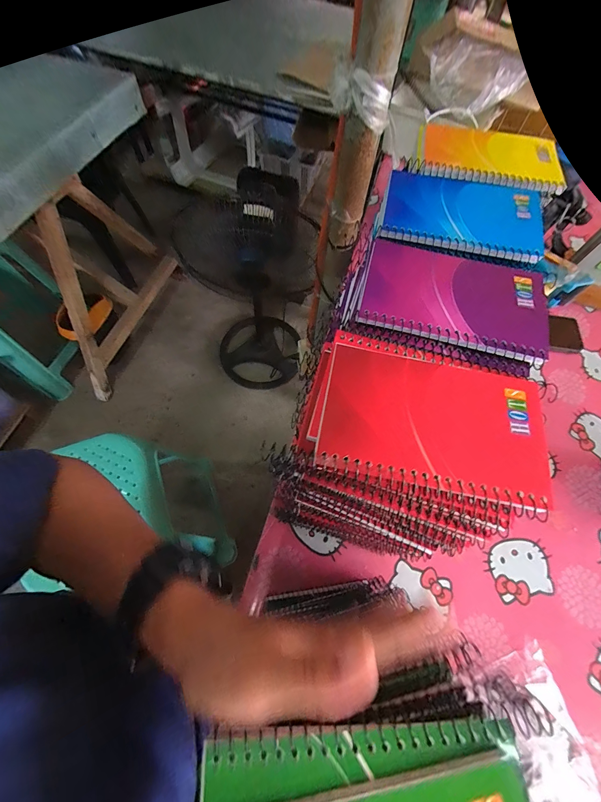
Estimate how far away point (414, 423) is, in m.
0.18
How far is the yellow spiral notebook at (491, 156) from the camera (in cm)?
29.6
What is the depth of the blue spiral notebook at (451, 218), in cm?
26.5
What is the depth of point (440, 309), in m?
0.22
